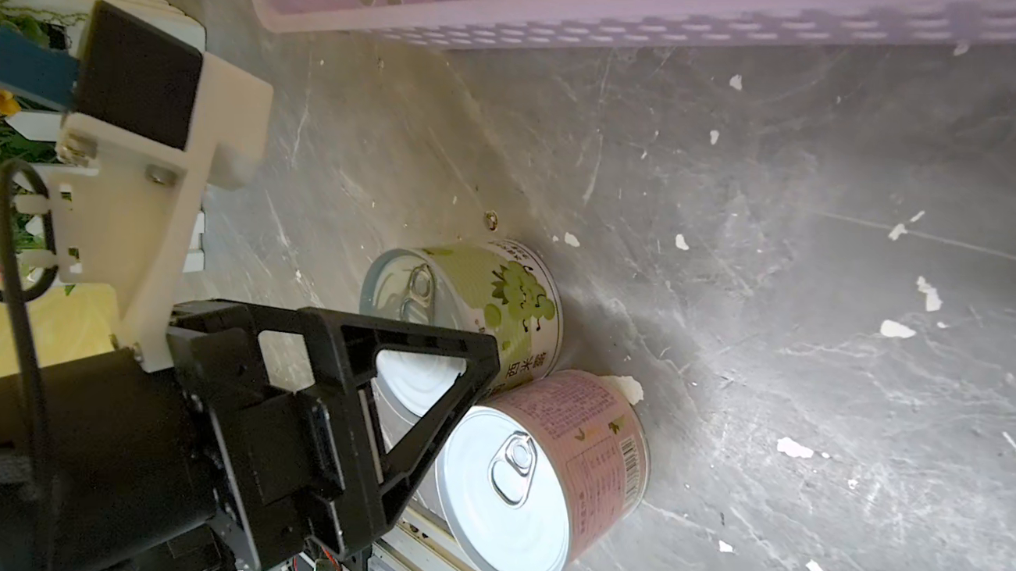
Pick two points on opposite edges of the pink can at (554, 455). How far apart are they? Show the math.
Physical size ≈ 9.8 cm
Edges: (459, 543), (622, 394)
Apparent size = √((622 - 459)² + (543 - 394)²) = 221 px
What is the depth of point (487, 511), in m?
0.228
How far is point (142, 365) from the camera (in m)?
0.154
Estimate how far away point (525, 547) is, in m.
0.217
